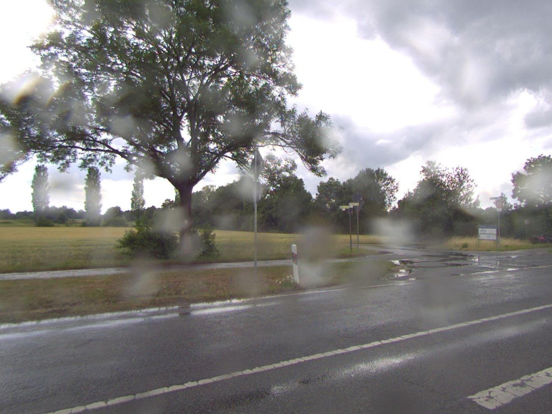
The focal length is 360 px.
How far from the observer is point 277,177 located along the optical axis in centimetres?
2161

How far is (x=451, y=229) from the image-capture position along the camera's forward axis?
165 ft

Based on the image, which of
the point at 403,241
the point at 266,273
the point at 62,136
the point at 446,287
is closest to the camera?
the point at 446,287

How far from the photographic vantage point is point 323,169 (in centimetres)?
1785

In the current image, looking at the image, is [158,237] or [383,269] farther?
[158,237]

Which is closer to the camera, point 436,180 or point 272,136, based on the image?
point 272,136

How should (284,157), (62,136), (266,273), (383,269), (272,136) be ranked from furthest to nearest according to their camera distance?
(284,157)
(272,136)
(62,136)
(383,269)
(266,273)

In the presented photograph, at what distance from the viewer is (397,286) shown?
29.6 feet

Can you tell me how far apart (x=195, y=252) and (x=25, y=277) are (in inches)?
290

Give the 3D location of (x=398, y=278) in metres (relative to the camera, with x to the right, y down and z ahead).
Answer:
(3.55, 1.99, 10.64)

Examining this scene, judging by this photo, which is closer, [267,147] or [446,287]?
[446,287]

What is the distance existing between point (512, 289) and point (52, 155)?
20.0 meters

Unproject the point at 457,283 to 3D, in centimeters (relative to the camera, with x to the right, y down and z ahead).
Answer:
(467, 189, 946)

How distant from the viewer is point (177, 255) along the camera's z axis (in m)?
15.4

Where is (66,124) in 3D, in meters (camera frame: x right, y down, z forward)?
(-8.31, -3.16, 14.12)

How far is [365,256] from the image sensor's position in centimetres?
1687

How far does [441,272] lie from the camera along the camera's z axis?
469 inches

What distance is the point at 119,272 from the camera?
1078 centimetres

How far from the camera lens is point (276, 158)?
2148cm

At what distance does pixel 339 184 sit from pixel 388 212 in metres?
10.6

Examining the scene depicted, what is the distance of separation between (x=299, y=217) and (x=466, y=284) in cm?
6307

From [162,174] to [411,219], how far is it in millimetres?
45144

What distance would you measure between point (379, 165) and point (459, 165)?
1343cm
